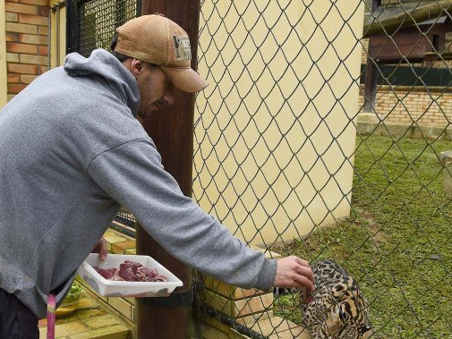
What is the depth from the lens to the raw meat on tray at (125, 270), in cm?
234.4
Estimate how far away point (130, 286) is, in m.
2.049
